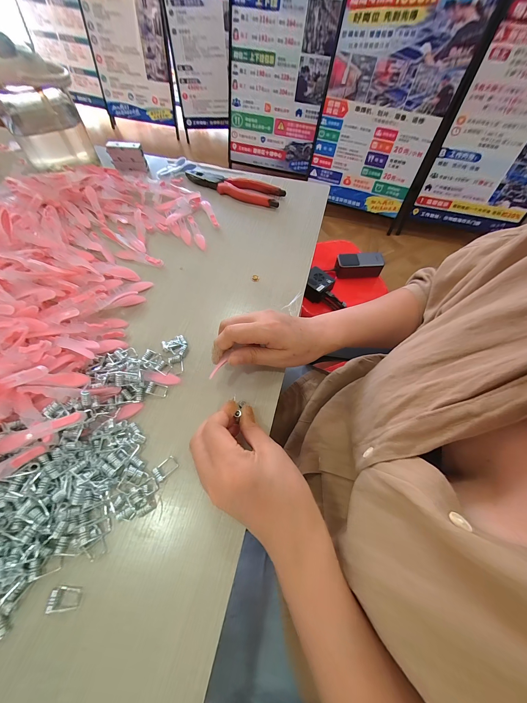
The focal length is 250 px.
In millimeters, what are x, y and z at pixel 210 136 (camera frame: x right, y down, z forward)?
(-409, -1653, 1900)

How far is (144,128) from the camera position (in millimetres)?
2040

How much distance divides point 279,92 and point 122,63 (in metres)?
1.32

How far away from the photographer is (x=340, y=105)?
1193 mm

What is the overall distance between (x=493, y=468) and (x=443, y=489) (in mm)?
38

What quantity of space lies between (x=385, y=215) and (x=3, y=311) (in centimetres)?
167.3

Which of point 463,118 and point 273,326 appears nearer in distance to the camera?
point 273,326

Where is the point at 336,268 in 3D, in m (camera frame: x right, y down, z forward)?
(0.209, -0.235, 0.702)

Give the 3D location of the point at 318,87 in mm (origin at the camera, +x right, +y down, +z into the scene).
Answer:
(303, -1451, 1355)

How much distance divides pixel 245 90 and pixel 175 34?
0.78m

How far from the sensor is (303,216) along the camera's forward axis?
415 mm

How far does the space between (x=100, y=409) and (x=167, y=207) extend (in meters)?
0.34

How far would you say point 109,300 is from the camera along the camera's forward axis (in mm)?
312

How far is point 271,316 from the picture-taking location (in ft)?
0.83

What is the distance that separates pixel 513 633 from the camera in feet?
0.35

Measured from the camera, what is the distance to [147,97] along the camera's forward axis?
185.2cm

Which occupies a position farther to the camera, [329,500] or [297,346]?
[329,500]

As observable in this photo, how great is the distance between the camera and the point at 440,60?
1084 mm

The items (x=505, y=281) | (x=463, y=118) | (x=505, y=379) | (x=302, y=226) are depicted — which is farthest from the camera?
(x=463, y=118)

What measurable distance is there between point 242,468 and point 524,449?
18.0cm

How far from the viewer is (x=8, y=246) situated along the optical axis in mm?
331

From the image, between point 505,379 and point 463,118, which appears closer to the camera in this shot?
point 505,379

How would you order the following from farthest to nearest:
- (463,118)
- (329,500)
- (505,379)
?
(463,118) > (329,500) > (505,379)
